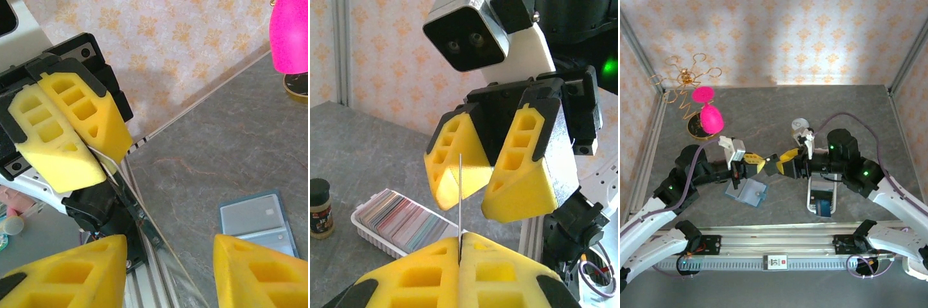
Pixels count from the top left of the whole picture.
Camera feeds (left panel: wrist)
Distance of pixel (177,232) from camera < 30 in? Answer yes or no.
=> Yes.
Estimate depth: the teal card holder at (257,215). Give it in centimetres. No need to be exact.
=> 39
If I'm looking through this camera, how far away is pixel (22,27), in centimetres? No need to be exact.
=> 15
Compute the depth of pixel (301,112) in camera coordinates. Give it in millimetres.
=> 472
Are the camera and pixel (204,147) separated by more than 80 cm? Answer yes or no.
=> No.
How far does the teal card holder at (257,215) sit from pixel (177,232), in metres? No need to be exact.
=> 0.15
